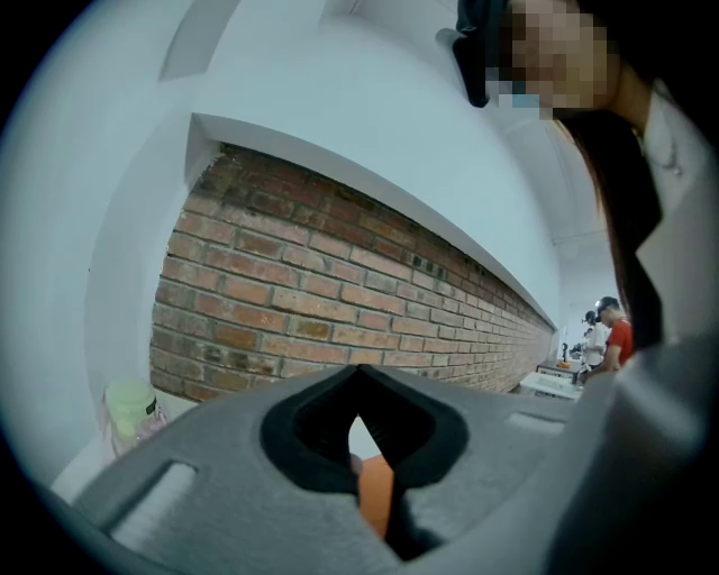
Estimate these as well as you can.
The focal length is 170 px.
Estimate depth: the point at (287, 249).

~42 centimeters

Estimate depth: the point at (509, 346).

~103 centimeters

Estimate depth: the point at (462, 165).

~55 centimeters

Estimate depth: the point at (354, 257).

~50 centimeters

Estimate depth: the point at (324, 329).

~45 centimeters

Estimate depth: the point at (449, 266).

~69 centimeters

